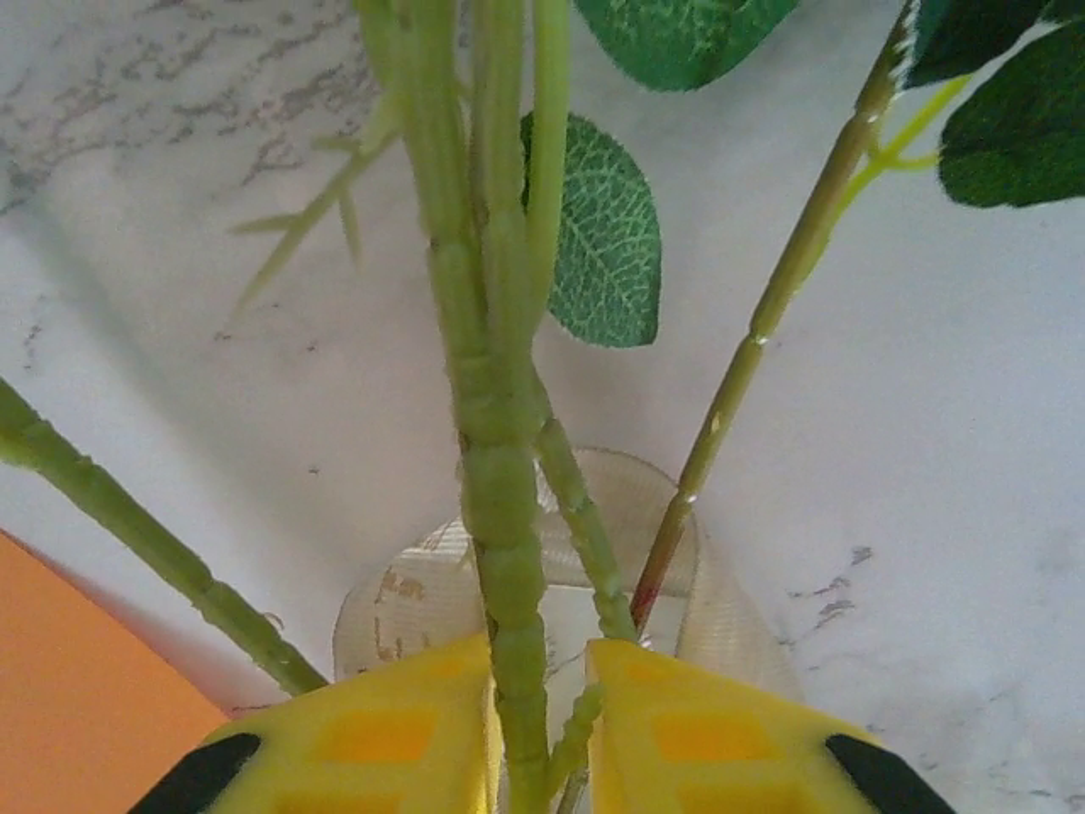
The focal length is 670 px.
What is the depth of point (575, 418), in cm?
9.9
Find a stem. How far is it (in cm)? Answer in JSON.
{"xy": [801, 255], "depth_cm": 9.6}
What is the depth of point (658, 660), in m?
0.08
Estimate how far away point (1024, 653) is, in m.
0.12
